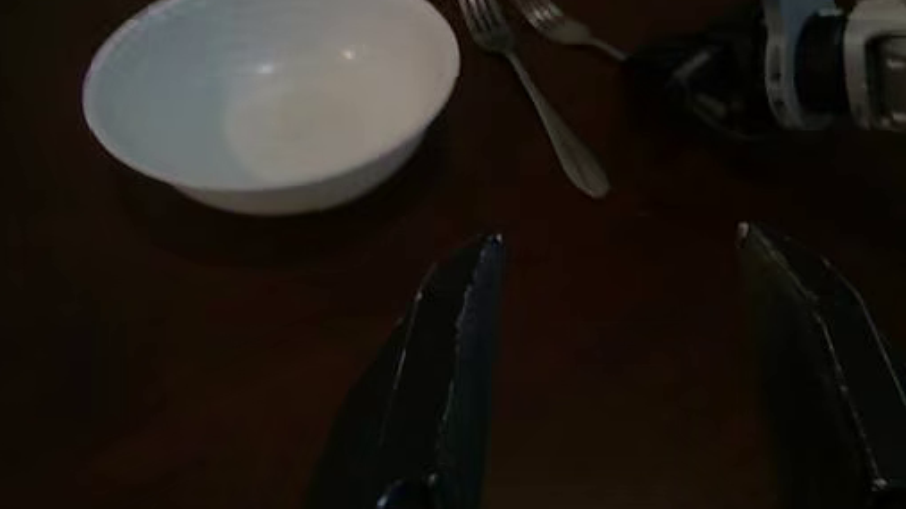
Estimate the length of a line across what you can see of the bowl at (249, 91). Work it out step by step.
Actual span ≈ 14.5 cm
Opposite edges: (83, 91), (451, 91)
Span in the image = 451 − 83 = 368 px
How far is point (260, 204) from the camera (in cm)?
28.1
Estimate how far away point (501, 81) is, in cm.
37.1
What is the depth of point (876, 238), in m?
0.323
